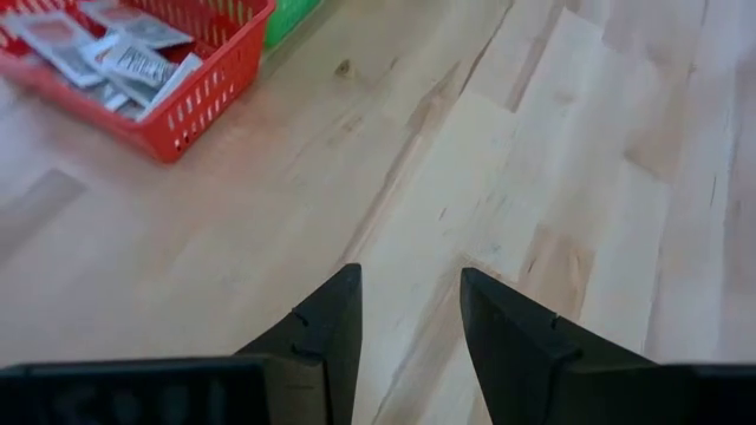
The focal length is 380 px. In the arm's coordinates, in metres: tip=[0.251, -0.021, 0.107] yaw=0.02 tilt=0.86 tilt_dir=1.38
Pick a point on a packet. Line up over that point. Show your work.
Packet: pixel (122, 18)
Spot straight below the gripper: (354, 344)
Error right in the image ≈ -0.164 m
Error up in the image ≈ 0.197 m
Image right, in the arm's axes = (cos(yaw), sin(yaw)) = (cos(0.02), sin(0.02)) = (1.000, 0.020)
Image up, in the arm's axes = (-sin(yaw), cos(yaw)) = (-0.020, 1.000)
Move = error right × image right + error up × image up = -0.164 × (1.000, 0.020) + 0.197 × (-0.020, 1.000) = (-0.168, 0.194) m
New position = tip + move = (0.251, -0.021) + (-0.168, 0.194) = (0.083, 0.173) m
Length of the move = √((-0.168)² + 0.194²) = 0.257 m
Lined up before the move (within 0.02 m)? 0.257 ≥ 0.02, so no
